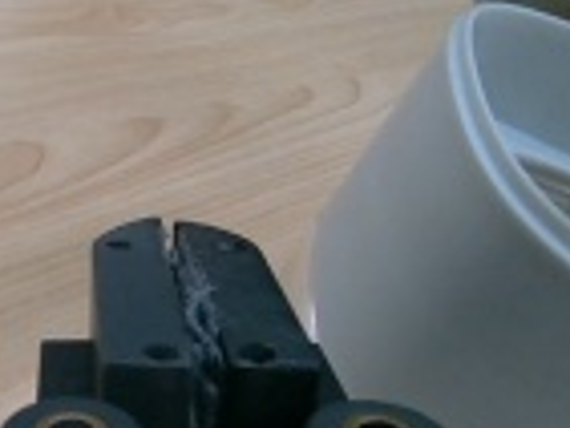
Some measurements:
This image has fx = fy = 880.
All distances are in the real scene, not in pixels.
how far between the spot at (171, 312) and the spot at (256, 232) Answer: About 169 mm.
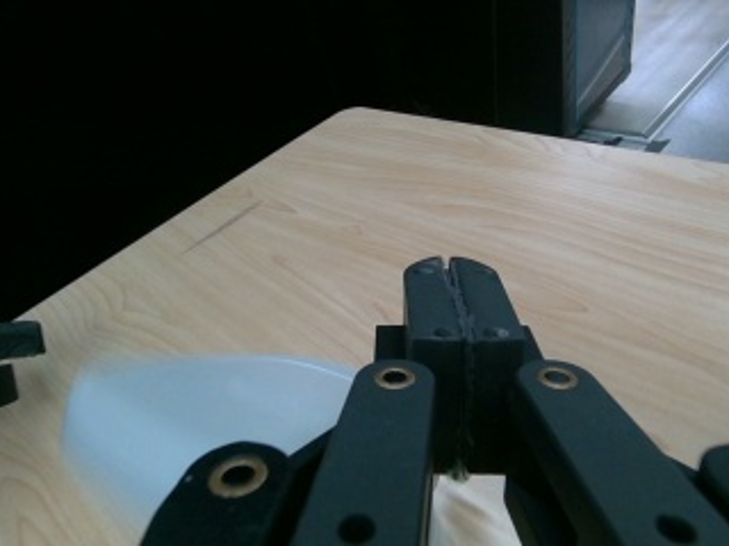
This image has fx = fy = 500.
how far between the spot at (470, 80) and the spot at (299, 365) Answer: About 1175 mm.
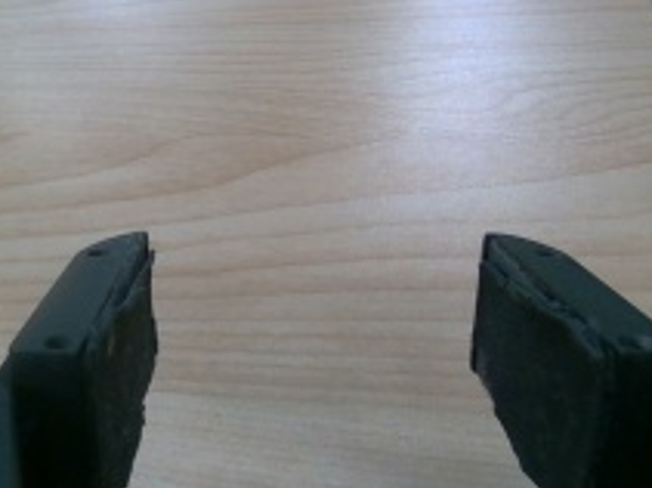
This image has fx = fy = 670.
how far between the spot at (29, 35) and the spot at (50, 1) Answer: About 26 mm.
